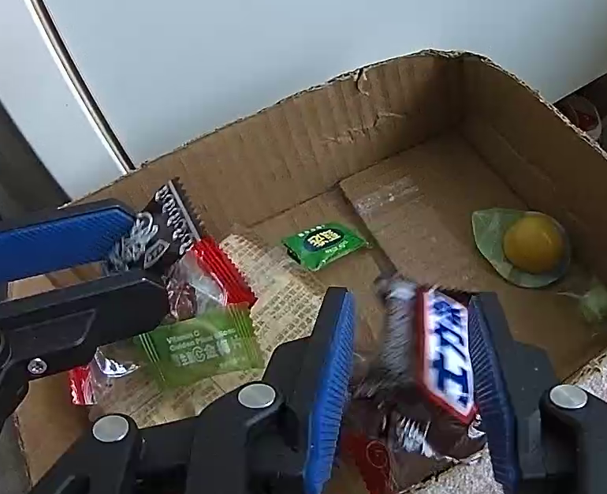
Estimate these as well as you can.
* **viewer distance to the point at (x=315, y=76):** 30 cm
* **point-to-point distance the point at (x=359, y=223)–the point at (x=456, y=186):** 6 cm
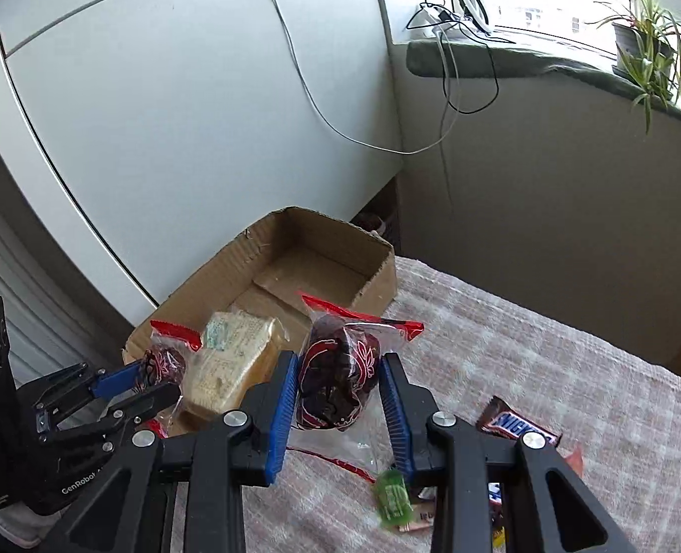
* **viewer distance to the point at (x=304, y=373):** 11 cm
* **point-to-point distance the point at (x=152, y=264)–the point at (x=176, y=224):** 6 cm
